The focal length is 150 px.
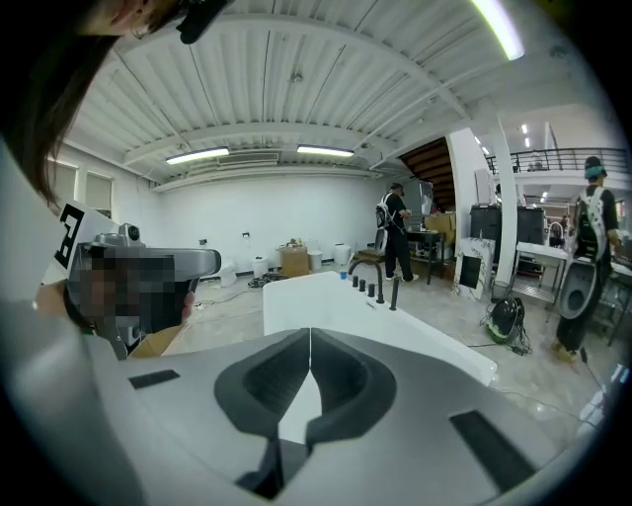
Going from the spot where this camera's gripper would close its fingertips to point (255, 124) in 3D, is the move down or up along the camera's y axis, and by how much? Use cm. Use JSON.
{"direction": "up", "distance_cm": 211.8}

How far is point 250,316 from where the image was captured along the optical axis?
69.69 inches

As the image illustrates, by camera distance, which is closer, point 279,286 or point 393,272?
point 279,286

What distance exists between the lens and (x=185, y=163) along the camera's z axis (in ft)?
7.64

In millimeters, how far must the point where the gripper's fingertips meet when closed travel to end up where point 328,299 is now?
1394

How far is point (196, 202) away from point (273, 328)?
391.4cm

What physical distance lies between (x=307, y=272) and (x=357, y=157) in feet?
10.53

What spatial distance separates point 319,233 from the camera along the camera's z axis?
4.03 metres

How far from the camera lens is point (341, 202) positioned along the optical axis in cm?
407.6

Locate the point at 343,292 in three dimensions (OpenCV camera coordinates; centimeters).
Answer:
(26.3, 30.4, 121.3)

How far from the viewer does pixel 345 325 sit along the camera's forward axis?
1.14 metres

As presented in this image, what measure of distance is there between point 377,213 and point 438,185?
2.48 metres

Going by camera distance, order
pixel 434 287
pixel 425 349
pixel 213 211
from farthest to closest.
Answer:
pixel 213 211 → pixel 434 287 → pixel 425 349

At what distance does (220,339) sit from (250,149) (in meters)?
3.04

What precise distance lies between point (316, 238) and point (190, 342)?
11.383 feet

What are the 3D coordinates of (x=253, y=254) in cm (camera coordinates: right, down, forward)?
(-148.5, -3.5, 363.0)

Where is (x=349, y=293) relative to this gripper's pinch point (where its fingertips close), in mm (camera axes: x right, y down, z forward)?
(302, 242, 1031)

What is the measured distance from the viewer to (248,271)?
3.66 metres

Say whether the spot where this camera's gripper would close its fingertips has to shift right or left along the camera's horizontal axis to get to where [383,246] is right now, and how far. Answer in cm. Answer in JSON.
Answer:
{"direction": "right", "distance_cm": 120.0}

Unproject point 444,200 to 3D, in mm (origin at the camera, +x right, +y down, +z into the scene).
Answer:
(3601, -1509, 3088)

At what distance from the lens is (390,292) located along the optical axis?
6.808 feet

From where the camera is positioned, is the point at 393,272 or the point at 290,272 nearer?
the point at 393,272

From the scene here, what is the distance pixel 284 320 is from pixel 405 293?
1.76 metres

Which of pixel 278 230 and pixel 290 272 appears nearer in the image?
pixel 290 272

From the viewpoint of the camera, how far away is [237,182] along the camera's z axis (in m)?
3.24

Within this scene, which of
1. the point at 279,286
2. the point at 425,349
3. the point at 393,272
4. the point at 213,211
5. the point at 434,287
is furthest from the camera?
the point at 213,211

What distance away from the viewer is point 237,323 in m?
1.62
